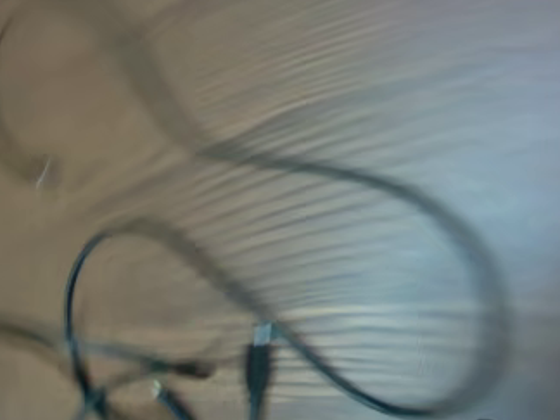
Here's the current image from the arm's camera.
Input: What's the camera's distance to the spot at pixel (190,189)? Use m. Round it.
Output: Approx. 0.37 m.
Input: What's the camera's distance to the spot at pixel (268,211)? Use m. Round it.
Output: Approx. 0.35 m.
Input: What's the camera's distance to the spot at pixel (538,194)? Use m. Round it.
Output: Approx. 0.30 m.
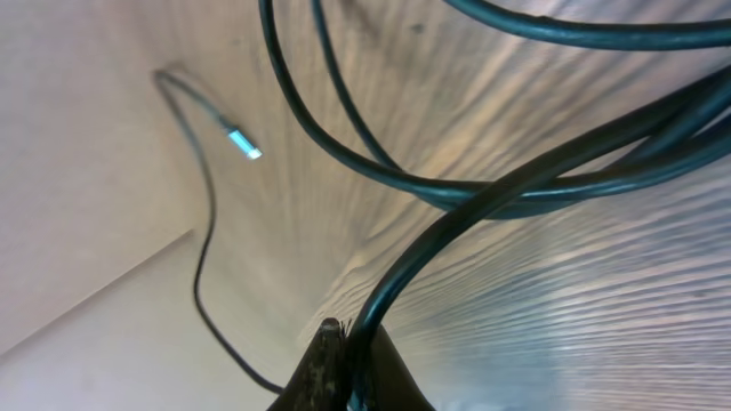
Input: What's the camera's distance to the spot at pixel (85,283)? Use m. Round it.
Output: Approx. 0.75 m.
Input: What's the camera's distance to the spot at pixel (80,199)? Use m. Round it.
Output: Approx. 0.57 m.
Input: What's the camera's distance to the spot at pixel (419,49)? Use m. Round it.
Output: Approx. 0.14 m.
